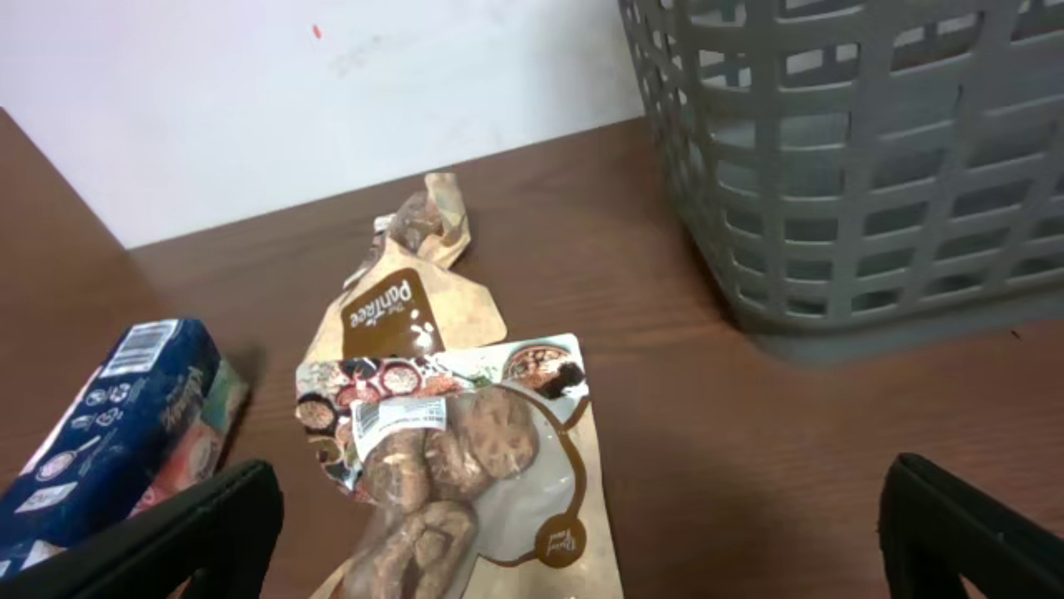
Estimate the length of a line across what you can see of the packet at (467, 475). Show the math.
Actual size: about 12.8 cm
Opposite edges: (339, 486), (599, 465)
Apparent size = sqrt((599 - 339)^2 + (486 - 465)^2) = 261 px
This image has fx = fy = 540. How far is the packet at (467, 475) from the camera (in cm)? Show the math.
Distance = focal length * actual size / apparent size = 540 * 12.8 / 261 = 26.5 cm
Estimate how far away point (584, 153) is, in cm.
56.1
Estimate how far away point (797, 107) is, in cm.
17.6
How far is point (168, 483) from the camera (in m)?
0.300
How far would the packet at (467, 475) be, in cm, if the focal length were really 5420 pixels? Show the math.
Distance = focal length * actual size / apparent size = 5420 * 12.8 / 261 = 265.8 cm
